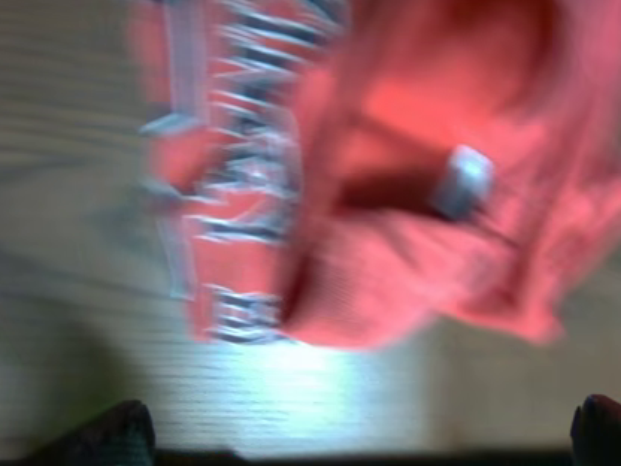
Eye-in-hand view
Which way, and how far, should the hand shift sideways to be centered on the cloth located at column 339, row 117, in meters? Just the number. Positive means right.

-0.010

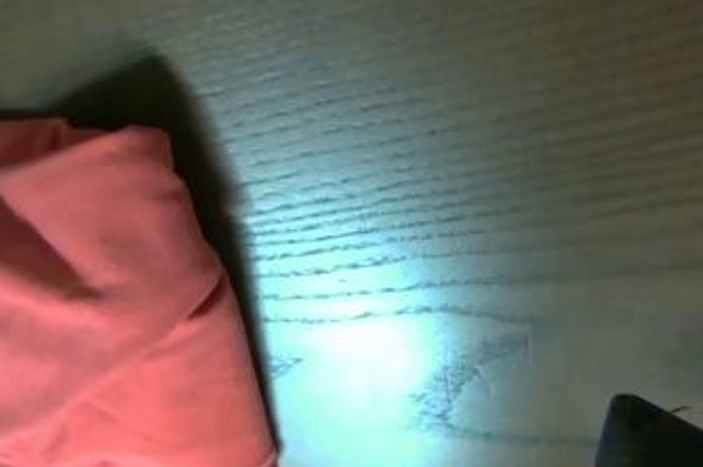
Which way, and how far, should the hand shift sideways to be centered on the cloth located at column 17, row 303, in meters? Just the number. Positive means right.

-0.079

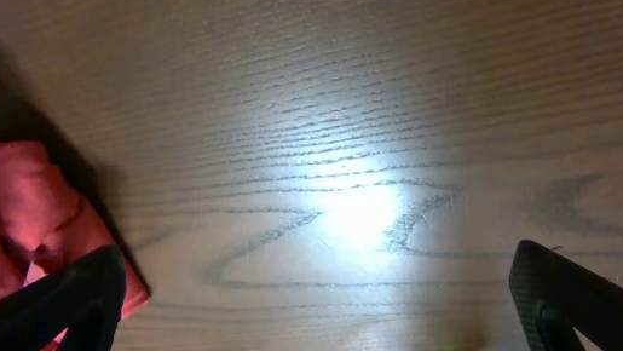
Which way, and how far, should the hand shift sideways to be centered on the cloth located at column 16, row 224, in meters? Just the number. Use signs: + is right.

-0.191

